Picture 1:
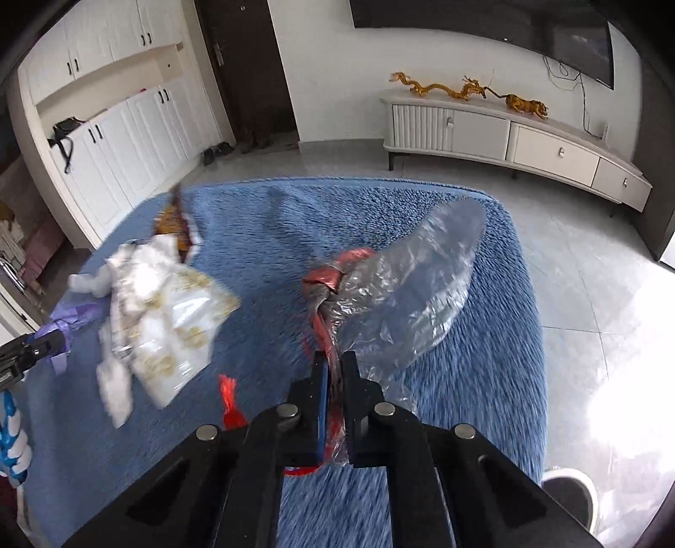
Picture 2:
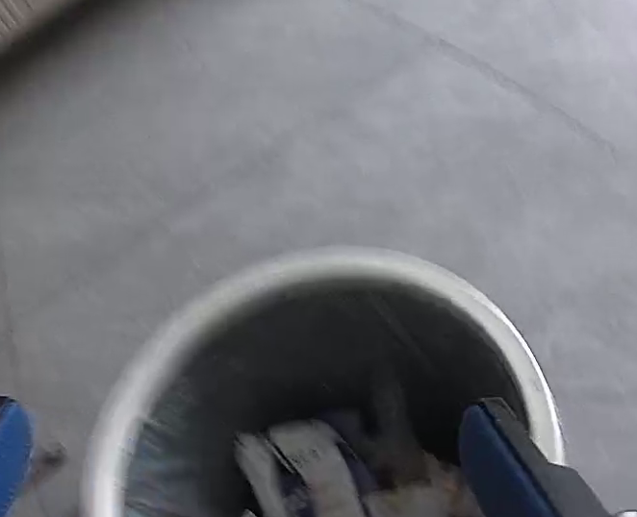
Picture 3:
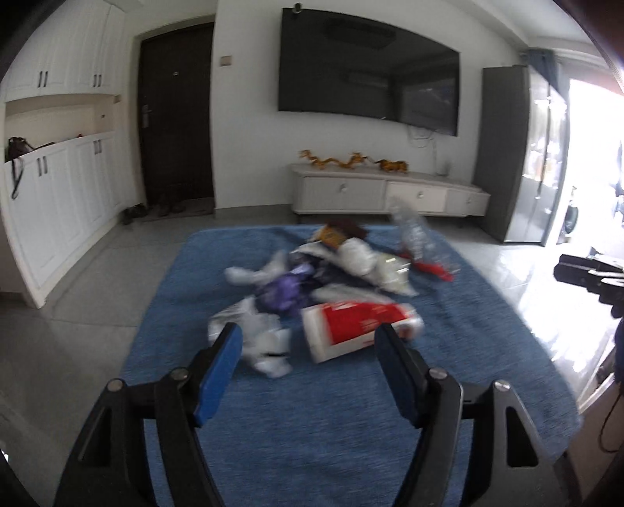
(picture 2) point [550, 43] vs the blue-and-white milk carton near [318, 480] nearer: The blue-and-white milk carton near [318, 480].
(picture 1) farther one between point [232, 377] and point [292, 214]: Point [292, 214].
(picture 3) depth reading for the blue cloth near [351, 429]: 18.3 cm.
